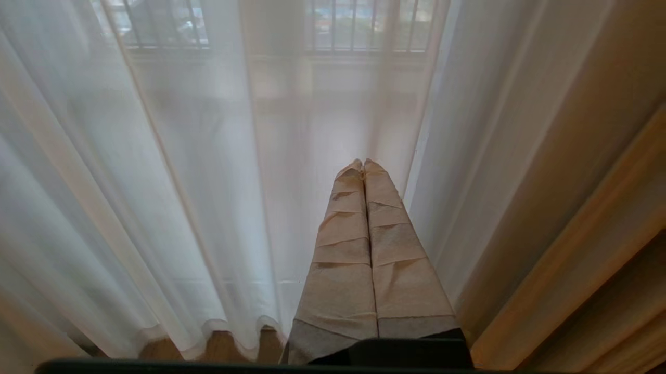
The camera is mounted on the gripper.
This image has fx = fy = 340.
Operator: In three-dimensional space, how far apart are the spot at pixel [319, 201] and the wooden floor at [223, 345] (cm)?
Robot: 72.3
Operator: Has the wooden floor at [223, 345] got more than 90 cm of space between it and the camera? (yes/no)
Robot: yes
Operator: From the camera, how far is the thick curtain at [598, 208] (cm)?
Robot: 60.2
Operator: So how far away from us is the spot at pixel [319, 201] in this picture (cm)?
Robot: 70.5
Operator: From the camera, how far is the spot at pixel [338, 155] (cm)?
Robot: 62.8
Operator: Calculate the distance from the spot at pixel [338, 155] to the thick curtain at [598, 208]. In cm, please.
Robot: 48.2
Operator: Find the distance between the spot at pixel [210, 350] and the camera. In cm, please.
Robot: 110.5
